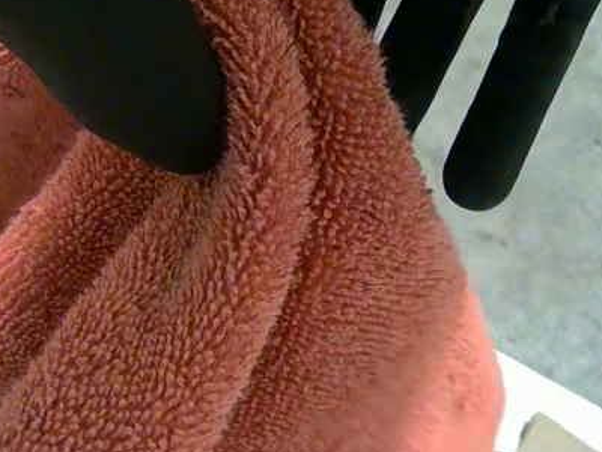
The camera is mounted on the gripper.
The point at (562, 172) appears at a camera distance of 609 mm.
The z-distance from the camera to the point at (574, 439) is 377 mm.
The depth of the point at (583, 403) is 658 mm.
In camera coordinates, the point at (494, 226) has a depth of 640 mm.
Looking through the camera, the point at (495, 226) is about 639 mm away.
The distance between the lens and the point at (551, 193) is 617 mm.
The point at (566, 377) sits 664 mm from the camera.
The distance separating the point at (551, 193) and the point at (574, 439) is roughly 305 mm.
